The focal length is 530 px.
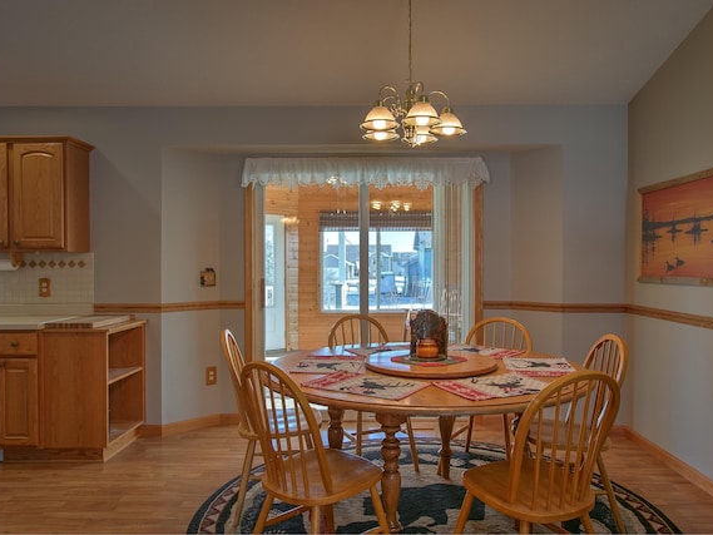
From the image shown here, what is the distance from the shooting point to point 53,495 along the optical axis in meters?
2.82

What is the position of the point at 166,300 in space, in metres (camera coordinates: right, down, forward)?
(-1.35, 0.23, 3.78)

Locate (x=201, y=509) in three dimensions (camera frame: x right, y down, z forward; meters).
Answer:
(-0.77, 1.19, 2.62)

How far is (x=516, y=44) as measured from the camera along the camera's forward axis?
3.13 meters

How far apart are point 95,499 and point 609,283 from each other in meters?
3.45

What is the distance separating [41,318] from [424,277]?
8.80ft

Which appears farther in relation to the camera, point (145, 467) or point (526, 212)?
point (526, 212)

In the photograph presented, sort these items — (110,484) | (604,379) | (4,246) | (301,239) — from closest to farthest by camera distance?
(604,379), (110,484), (4,246), (301,239)

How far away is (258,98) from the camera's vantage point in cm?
366

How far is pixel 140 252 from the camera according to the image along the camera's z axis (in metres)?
3.76

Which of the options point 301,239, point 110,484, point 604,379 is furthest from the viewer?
point 301,239

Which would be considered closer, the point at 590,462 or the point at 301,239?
the point at 590,462

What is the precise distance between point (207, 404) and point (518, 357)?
2464mm

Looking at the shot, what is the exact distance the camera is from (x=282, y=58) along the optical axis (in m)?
3.27

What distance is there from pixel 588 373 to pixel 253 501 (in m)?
1.80

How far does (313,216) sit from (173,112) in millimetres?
1261

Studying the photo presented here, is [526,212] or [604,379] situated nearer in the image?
[604,379]

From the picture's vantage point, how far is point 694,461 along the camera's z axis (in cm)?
287

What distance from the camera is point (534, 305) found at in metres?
3.87

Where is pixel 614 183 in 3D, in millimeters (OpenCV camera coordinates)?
(1817, -591, 3668)

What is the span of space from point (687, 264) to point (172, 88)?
3395 millimetres

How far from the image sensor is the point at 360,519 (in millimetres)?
2453

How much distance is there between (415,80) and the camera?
3.47 meters
